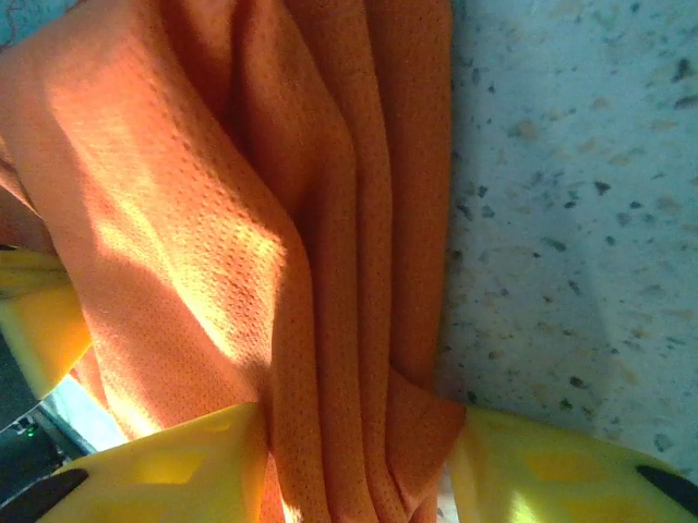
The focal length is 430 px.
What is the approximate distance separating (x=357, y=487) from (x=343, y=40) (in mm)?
78

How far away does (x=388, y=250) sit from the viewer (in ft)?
0.244

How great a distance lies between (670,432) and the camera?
6.4 centimetres

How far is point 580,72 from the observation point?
0.055 m

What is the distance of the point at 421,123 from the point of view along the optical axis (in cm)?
6.8

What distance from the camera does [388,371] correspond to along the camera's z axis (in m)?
0.082

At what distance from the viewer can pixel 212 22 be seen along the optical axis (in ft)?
0.215

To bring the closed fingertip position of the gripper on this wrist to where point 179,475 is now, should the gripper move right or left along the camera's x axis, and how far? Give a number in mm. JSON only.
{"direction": "left", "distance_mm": 30}

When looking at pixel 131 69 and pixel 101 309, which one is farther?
pixel 101 309

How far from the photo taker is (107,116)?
0.075m

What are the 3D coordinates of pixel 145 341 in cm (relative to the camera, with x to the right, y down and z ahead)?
(-5.4, 2.0, 11.3)

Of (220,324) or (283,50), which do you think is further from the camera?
(220,324)

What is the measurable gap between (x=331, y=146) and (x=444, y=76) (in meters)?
0.020

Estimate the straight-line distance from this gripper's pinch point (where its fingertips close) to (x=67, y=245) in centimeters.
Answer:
9.4

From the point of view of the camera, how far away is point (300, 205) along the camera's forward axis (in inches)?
2.89

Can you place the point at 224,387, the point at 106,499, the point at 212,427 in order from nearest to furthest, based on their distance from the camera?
1. the point at 106,499
2. the point at 212,427
3. the point at 224,387

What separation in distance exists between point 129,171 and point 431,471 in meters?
0.081

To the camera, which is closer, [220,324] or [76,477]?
[76,477]

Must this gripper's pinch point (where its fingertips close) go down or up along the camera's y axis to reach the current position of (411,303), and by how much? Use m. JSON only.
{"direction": "up", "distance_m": 0.028}

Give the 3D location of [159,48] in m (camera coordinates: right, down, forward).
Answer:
(-0.030, -0.034, 0.067)

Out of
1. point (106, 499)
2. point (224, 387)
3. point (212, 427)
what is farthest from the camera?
point (224, 387)

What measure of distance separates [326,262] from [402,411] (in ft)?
0.112

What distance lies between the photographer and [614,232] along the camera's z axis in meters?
0.059

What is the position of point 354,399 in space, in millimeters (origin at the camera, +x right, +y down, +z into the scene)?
(1, 24, 77)

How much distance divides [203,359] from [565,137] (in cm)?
9.1

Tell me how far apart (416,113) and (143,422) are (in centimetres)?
11.4

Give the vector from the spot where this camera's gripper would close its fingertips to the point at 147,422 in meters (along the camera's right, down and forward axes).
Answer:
(-0.060, 0.011, 0.029)
